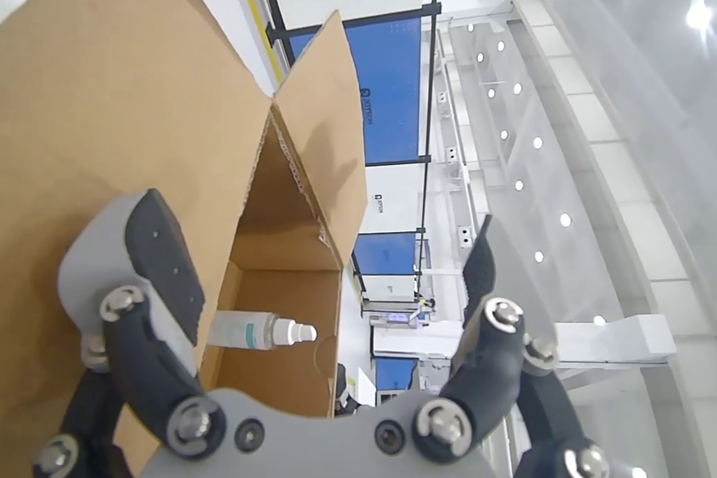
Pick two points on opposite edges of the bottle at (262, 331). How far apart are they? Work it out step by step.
Actual size ≈ 4.0 cm
Edges: (261, 350), (264, 312)
Apparent size = √((264 - 261)² + (350 - 312)²) = 38 px
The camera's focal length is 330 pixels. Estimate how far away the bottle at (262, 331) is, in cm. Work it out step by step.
Distance = focal length × actual size / apparent size = 330 × 4.0 / 38 = 34.7 cm
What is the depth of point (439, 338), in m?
6.100
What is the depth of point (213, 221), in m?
0.169
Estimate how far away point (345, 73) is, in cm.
31.8
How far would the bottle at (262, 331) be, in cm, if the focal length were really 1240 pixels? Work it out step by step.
Distance = focal length × actual size / apparent size = 1240 × 4.0 / 38 = 130.5 cm
